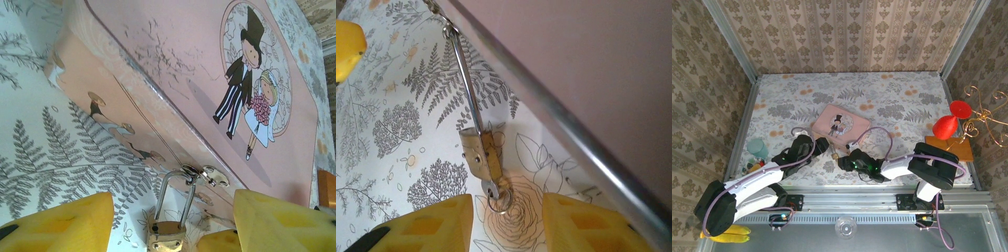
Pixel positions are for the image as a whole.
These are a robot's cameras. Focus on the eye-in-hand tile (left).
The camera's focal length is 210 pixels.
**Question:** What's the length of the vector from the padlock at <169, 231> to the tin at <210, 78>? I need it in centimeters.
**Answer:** About 12.1 centimeters.

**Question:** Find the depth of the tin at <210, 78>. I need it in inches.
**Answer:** About 4.8 inches.

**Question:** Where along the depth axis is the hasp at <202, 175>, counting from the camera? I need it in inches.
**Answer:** About 5.2 inches.

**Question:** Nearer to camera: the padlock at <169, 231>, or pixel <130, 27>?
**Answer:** Pixel <130, 27>.

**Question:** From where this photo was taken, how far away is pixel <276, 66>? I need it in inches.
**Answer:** About 7.4 inches.

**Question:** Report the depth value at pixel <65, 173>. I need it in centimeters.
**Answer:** About 14.2 centimeters.

